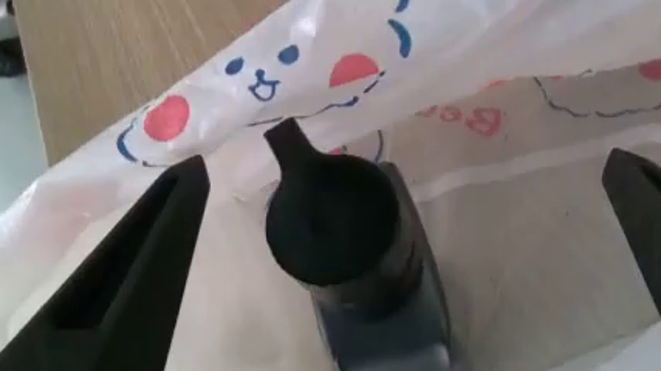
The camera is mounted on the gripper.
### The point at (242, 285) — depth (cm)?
20.4

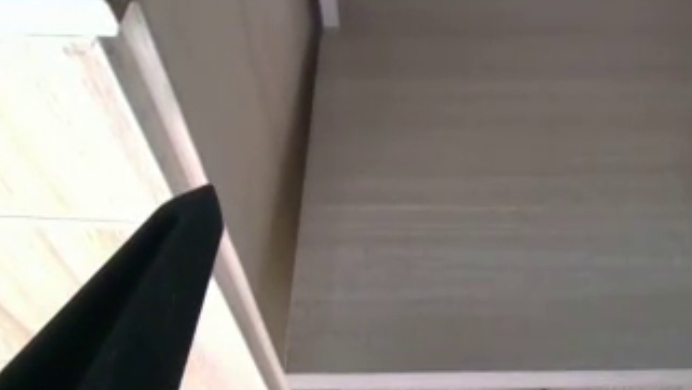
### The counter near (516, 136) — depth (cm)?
56.2

